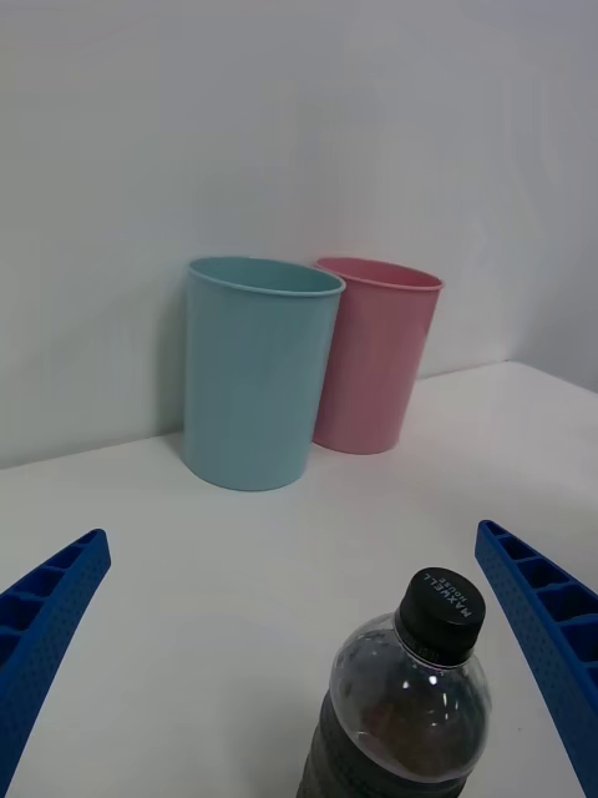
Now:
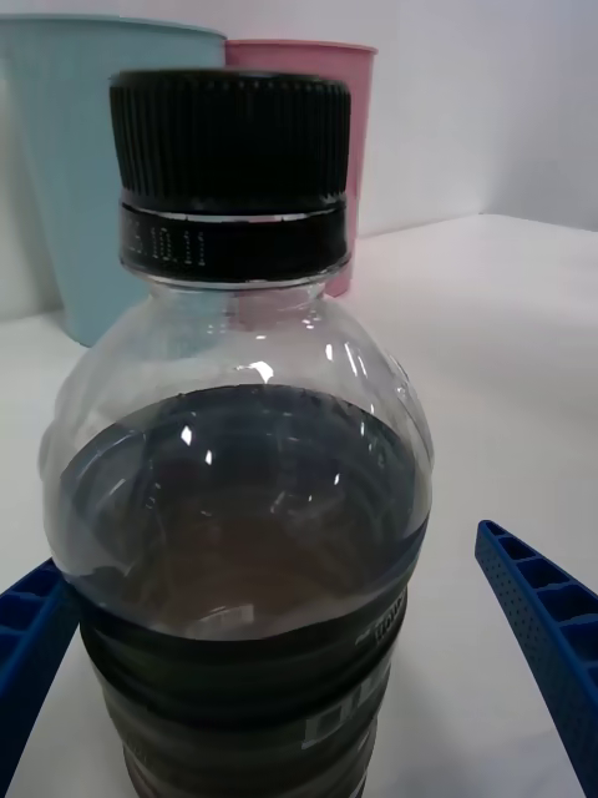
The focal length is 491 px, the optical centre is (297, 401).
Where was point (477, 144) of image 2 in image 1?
[510, 311]
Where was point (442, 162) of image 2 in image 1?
[479, 325]
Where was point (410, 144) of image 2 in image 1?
[455, 312]
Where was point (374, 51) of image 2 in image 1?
[443, 287]
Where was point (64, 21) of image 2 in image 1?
[250, 291]
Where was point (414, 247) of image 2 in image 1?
[449, 398]
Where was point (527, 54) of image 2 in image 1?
[557, 247]
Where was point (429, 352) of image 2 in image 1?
[459, 519]
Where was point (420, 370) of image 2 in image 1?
[453, 538]
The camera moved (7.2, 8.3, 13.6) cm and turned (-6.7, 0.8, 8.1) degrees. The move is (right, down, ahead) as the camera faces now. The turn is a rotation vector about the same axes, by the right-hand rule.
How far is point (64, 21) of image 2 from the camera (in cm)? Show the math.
Match in image 1: (250, 291)
Lens distortion: small
Corrected for the turn = (250, 291) rotated by (6.7, -0.8, -8.1) degrees = (222, 237)
Disparity in y = 237 − 21 = 216 px
Pixels from centre = 237 − 401 = -164 px
Depth = (focal length × move down − pixels from centre × move ahead) ÷ disparity = (491 × 8.3 − (-164) × 13.6) ÷ 216 = (4075.3 − (-2230.4)) ÷ 216 = 6305.7 ÷ 216 = 29.2 cm
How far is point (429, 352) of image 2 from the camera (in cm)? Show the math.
Match in image 1: (459, 519)
Lens distortion: small
Corrected for the turn = (459, 519) rotated by (6.7, -0.8, -8.1) degrees = (459, 437)
Disparity in y = 437 − 352 = 85 px
Pixels from centre = 437 − 401 = 36 px
Depth = (focal length × move down − pixels from centre × move ahead) ÷ disparity = (491 × 8.3 − 36 × 13.6) ÷ 85 = (4075.3 − 489.6) ÷ 85 = 3585.7 ÷ 85 = 42.2 cm
